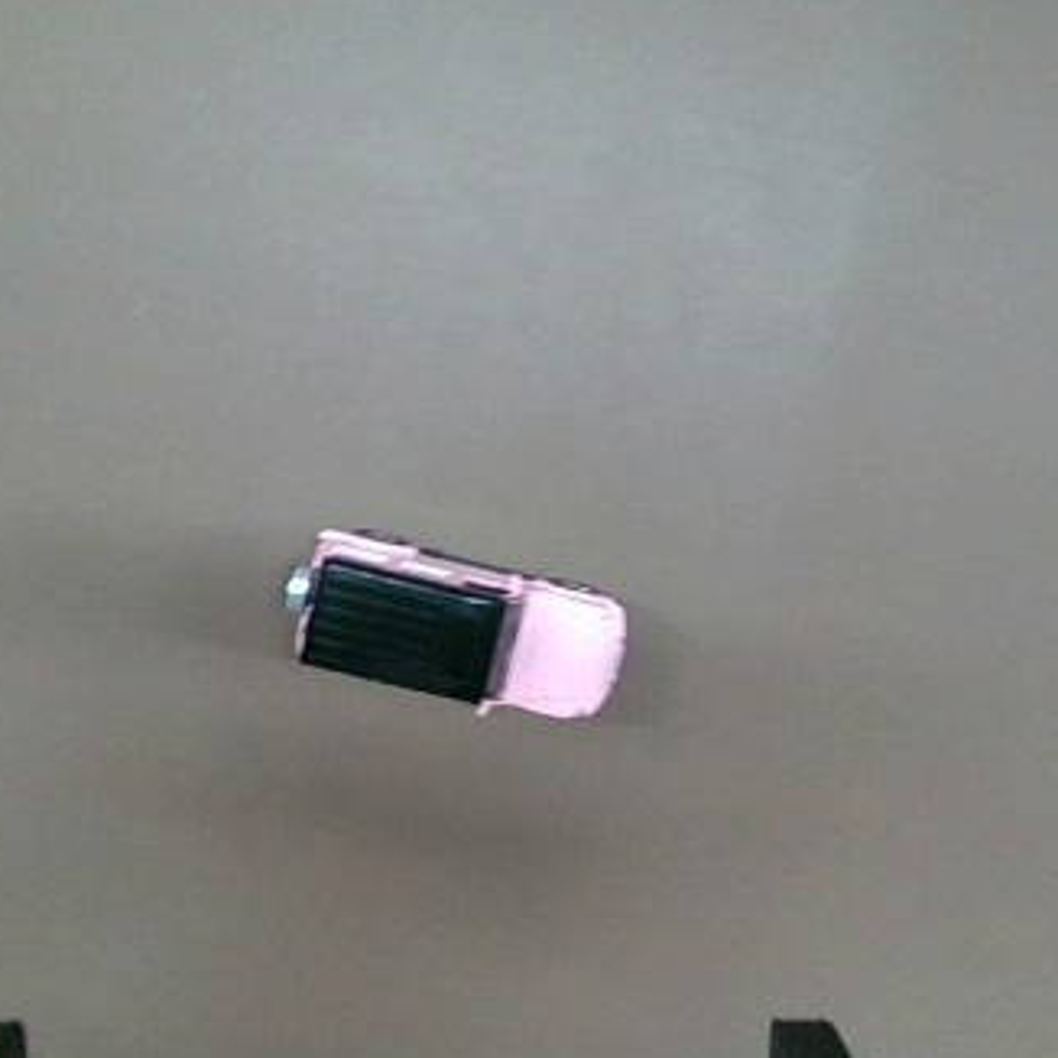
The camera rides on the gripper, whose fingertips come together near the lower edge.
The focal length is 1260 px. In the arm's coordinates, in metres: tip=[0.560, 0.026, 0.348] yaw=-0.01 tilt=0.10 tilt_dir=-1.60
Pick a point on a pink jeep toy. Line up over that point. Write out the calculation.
Pink jeep toy: at (394, 611)
Spot straight below the gripper: (455, 574)
Gap right in the picture ≈ -0.023 m
Gap up in the picture ≈ -0.012 m
Picture right, in the arm's axes = (cos(yaw), sin(yaw)) = (cos(-0.01), sin(-0.01)) = (1.000, -0.010)
Picture up, in the arm's axes = (-sin(yaw), cos(yaw)) = (0.010, 1.000)
Move = gap right × picture right + gap up × picture up = -0.023 × (1.000, -0.010) + (-0.012) × (0.010, 1.000) = (-0.023, -0.012) m
New position = tip + move = (0.560, 0.026) + (-0.023, -0.012) = (0.537, 0.014) m
Length of the move = √((-0.023)² + (-0.012)²) = 0.026 m
Lined up to begin with (within 0.02 m)? 0.026 ≥ 0.02, so no
